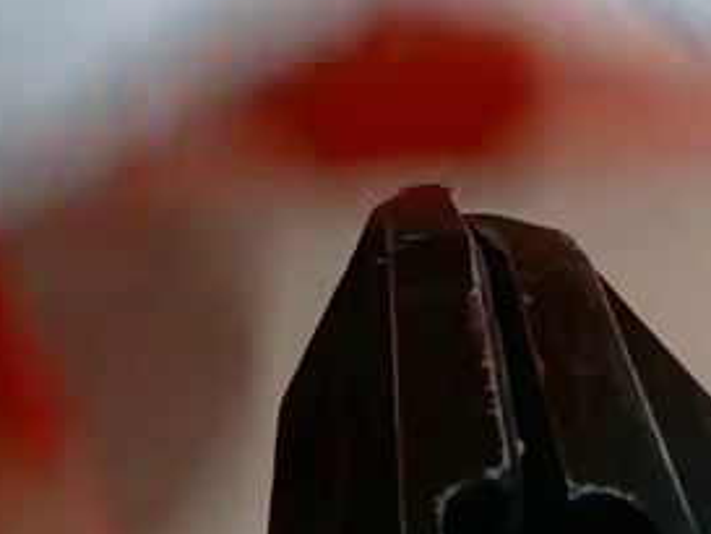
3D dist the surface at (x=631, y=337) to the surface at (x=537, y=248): 1.0 centimeters
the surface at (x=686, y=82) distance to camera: 12.6 centimeters
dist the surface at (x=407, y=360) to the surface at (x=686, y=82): 7.5 centimeters
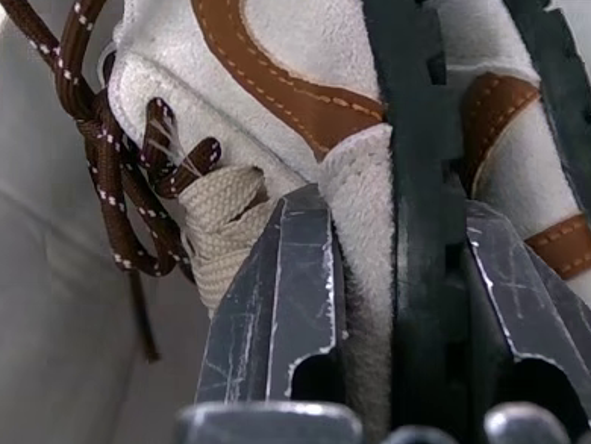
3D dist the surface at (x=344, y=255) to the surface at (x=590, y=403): 3.2 centimeters
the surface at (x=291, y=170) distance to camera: 10.1 centimeters
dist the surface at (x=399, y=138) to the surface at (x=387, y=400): 3.3 centimeters
